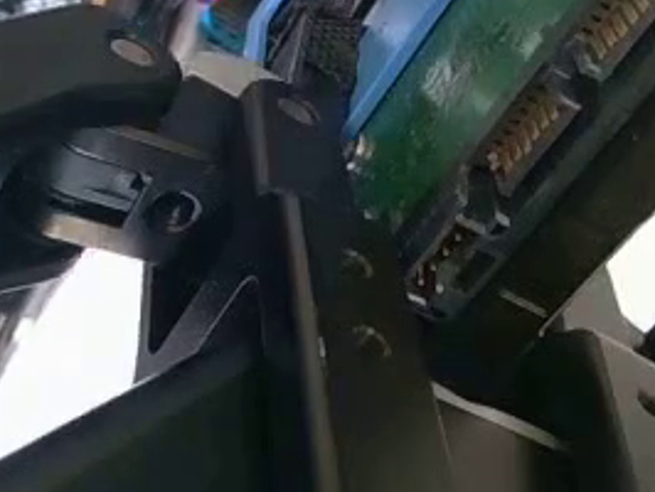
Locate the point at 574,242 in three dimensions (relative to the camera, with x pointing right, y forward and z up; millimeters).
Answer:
(26, 102, 0)

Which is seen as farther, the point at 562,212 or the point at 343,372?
the point at 562,212

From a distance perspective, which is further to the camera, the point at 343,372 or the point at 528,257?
the point at 528,257

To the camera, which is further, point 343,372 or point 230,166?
point 230,166

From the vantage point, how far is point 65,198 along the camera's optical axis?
0.339 feet

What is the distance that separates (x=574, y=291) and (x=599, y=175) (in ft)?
0.05

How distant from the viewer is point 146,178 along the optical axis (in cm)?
10.4

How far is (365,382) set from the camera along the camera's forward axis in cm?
7.9

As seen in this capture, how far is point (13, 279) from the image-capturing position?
0.10m

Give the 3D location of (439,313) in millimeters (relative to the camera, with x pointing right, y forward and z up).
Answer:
(13, 110, -7)

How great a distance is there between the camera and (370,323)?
86 millimetres

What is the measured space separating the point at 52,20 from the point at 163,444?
52mm

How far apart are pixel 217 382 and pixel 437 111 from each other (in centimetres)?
4.7

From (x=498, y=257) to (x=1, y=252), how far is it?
0.169 ft

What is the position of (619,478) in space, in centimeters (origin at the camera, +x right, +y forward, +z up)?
(2.5, 8.6, -2.0)

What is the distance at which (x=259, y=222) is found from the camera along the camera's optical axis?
95mm

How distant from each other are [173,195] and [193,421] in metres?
0.04

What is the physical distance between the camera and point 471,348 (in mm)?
111

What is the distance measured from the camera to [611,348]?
10.2cm

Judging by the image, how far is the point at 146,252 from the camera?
0.359 feet
